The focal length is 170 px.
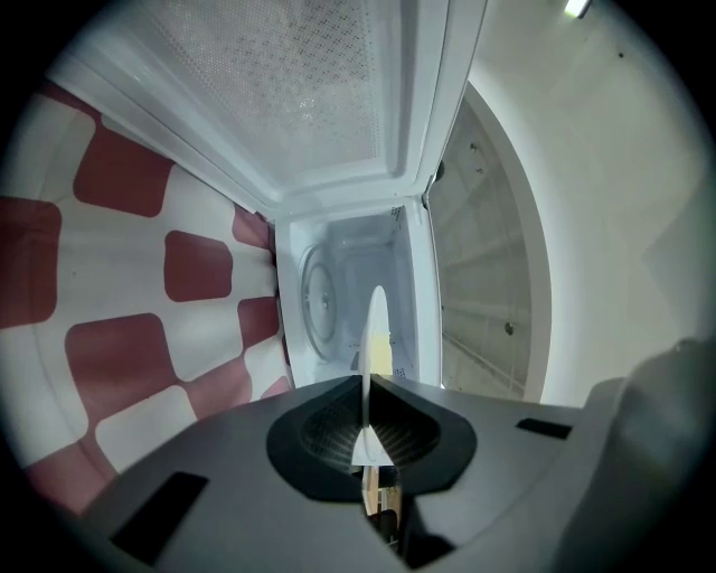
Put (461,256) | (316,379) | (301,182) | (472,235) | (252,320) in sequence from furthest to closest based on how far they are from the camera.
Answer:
(461,256) > (472,235) > (316,379) > (252,320) > (301,182)

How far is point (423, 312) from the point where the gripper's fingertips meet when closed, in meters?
0.145

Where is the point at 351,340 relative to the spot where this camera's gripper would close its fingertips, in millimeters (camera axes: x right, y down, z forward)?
(-33, 96, 383)

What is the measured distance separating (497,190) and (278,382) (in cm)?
398.4

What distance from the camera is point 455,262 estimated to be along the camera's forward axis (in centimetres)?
468.6

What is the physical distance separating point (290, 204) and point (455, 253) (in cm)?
538.7

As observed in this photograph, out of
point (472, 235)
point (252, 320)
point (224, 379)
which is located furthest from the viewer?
point (472, 235)

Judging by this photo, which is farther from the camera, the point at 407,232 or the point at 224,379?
the point at 407,232

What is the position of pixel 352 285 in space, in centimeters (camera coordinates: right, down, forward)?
(-2.2, -1.5, 50.7)

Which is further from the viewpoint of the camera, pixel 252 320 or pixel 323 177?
pixel 252 320

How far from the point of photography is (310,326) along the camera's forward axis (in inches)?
11.16

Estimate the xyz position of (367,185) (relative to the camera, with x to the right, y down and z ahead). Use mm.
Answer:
(9, -128, 185)

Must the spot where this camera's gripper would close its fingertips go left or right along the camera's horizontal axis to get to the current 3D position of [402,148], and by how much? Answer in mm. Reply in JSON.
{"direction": "right", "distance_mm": 33}

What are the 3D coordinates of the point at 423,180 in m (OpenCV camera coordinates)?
(0.077, -0.134, 0.178)

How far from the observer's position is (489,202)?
8.882 feet

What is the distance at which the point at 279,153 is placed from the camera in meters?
0.131

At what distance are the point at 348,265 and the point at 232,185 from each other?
0.379 metres

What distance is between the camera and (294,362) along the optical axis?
0.253m

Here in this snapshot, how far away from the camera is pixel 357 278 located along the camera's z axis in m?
0.504

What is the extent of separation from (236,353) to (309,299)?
146 millimetres

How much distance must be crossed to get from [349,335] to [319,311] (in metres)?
0.200

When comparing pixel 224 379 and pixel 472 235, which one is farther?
pixel 472 235

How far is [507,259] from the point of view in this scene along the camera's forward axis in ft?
8.582

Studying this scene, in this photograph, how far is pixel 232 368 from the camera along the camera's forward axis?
0.161 meters

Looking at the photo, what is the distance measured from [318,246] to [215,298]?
229 millimetres

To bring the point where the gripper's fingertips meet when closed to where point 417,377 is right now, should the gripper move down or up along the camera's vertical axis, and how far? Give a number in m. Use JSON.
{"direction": "down", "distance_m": 0.082}

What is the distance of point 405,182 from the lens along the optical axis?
0.182m
